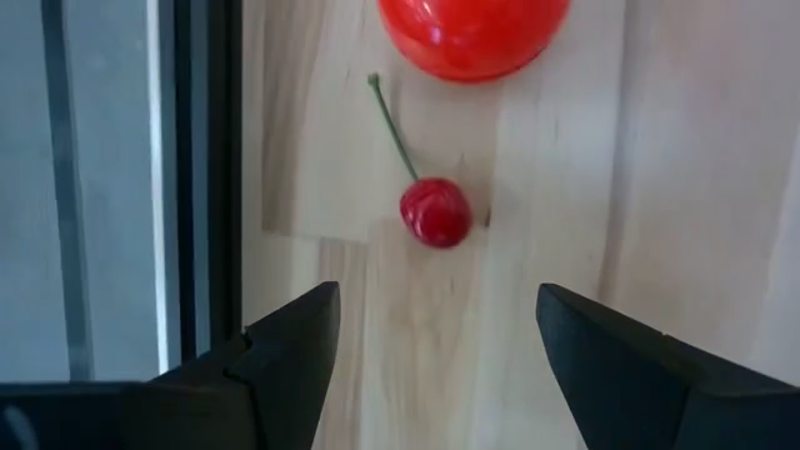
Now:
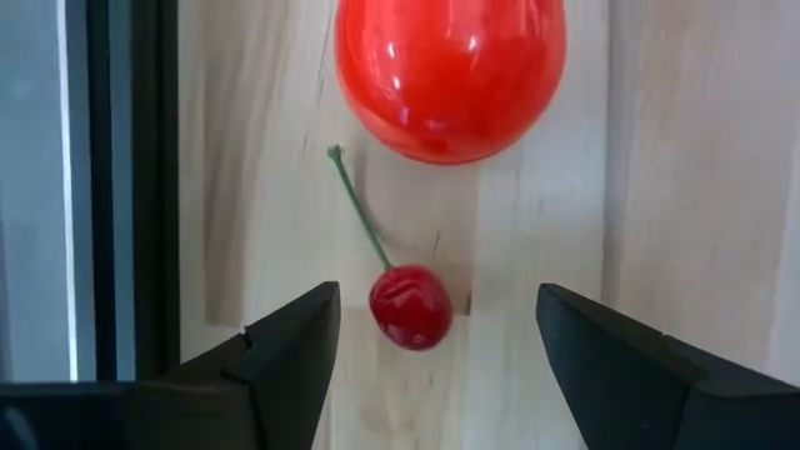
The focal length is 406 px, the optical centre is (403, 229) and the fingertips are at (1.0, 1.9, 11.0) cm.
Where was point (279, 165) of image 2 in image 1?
[326, 93]
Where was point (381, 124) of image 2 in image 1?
[414, 46]
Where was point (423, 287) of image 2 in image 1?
[447, 195]
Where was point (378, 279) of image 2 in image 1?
[407, 188]
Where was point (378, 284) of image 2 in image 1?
[407, 192]
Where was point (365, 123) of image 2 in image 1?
[400, 47]
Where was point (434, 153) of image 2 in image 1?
[460, 70]
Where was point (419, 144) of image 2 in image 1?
[447, 63]
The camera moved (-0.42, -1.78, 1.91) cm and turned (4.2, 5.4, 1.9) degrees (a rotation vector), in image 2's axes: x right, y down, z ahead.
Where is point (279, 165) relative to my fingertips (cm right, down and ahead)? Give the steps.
Match in image 1: (326, 93)
Lens distortion: small
Without the rotation = (326, 93) rotated by (-4.2, -5.4, -1.9) degrees = (284, 126)
Parallax in y = 126 - 165 = -39 px
Pixels from centre = 126 - 229 = -103 px
Depth = (focal length * move down - pixels from centre * move ahead) / parallax = (406 * (-1.78) - (-103) * 1.91) / (-39) = (-722.68 - (-196.73)) / (-39) = -525.95 / (-39) = 13.5 cm
Right of the camera = (x - centre x) * depth / focal length = (279 - 403) * 13.5 / 406 = -4.1 cm
Down from the camera = (y - centre y) * depth / focal length = (165 - 229) * 13.5 / 406 = -2.1 cm
Offset = (right, down, depth) - fingertips = (-4.1, -2.1, 13.5) - (1.0, 1.9, 11.0) = (-5.1, -4.0, 2.5) cm
Is that point where the fingertips would close? no
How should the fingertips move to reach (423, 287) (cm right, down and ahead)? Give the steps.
Match in image 1: (447, 195)
Lens distortion: small
Without the rotation = (447, 195) rotated by (-4.2, -5.4, -1.9) degrees = (408, 224)
Parallax in y = 224 - 287 = -63 px
Pixels from centre = 224 - 229 = -5 px
Depth = (focal length * move down - pixels from centre * move ahead) / parallax = (406 * (-1.78) - (-5) * 1.91) / (-63) = (-722.68 - (-9.55)) / (-63) = -713.13 / (-63) = 11.3 cm
Right of the camera = (x - centre x) * depth / focal length = (423 - 403) * 11.3 / 406 = 0.6 cm
Down from the camera = (y - centre y) * depth / focal length = (287 - 229) * 11.3 / 406 = 1.6 cm
Offset = (right, down, depth) - fingertips = (0.6, 1.6, 11.3) - (1.0, 1.9, 11.0) = (-0.4, -0.3, 0.3) cm
Is that point where the fingertips would close? yes
